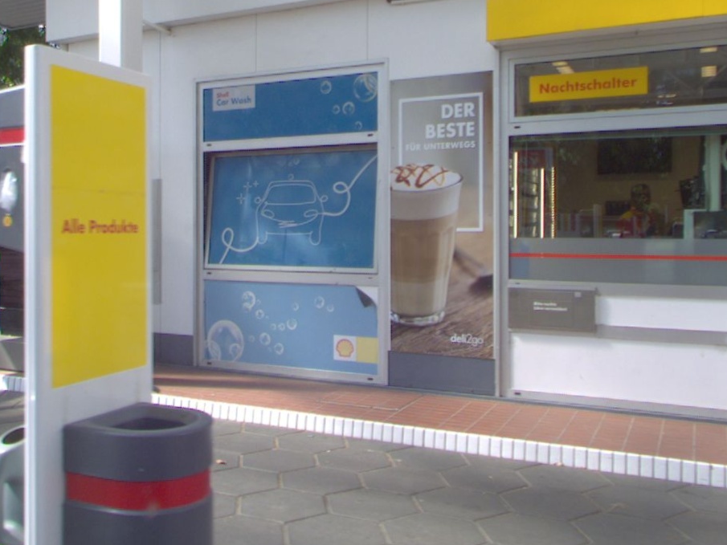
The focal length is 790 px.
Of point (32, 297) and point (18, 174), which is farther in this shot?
point (32, 297)

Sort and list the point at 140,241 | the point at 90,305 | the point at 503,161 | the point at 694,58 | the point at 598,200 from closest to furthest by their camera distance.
the point at 140,241
the point at 503,161
the point at 694,58
the point at 90,305
the point at 598,200

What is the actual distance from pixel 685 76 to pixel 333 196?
3.60 m

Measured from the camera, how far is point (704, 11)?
5766 millimetres

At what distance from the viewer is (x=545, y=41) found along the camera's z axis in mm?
6433

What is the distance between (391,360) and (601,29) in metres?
3.08

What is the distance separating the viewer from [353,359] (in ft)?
23.8

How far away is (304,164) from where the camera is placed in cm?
746

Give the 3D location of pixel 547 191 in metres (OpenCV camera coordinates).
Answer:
(2.06, -0.90, 9.24)

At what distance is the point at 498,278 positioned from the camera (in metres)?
6.72

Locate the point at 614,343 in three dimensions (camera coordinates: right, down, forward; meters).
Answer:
(1.91, 0.52, 6.41)

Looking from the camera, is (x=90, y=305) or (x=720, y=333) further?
(x=90, y=305)

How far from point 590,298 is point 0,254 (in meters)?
5.53

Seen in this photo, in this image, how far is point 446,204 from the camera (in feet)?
22.5

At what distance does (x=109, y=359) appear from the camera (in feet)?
23.2

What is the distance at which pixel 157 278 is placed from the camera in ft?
6.87

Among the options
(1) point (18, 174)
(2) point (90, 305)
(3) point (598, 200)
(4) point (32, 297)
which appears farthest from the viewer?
(3) point (598, 200)

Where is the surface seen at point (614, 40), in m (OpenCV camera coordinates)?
(1.92, -1.73, 6.29)

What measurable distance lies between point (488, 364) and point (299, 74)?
3.04 metres

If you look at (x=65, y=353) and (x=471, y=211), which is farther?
(x=65, y=353)

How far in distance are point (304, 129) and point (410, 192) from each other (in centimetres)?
119

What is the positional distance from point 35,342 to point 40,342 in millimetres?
63

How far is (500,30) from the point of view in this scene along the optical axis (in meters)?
6.30
